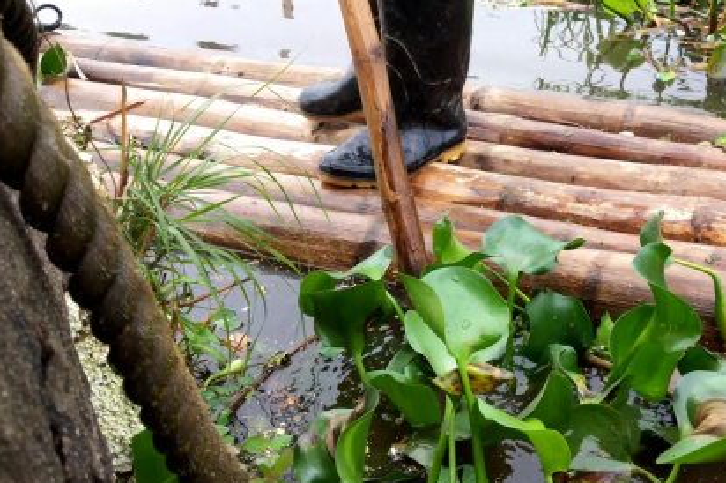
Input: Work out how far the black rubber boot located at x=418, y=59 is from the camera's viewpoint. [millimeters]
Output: Approximately 2322 mm.
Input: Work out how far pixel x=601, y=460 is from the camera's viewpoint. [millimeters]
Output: Approximately 1752 mm.
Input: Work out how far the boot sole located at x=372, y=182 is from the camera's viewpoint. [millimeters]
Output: Approximately 2322 mm.
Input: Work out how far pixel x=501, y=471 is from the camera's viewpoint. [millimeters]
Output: Approximately 1846 mm.
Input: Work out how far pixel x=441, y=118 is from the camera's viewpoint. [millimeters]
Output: Approximately 2393 mm.
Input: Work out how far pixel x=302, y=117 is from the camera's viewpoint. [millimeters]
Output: Approximately 2581 mm.
